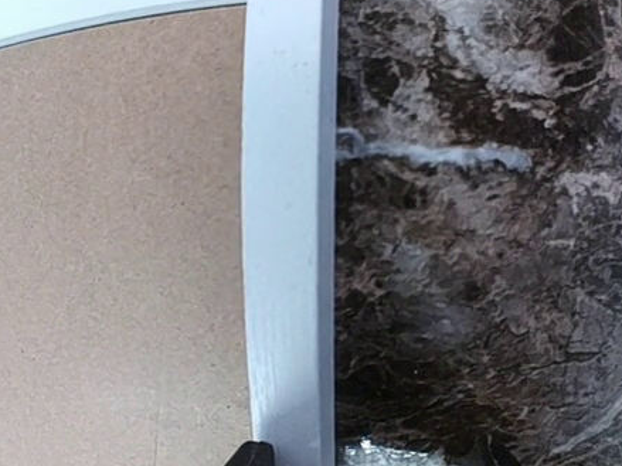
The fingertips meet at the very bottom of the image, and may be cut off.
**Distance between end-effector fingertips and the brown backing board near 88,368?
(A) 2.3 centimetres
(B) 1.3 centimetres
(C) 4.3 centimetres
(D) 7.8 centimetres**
D

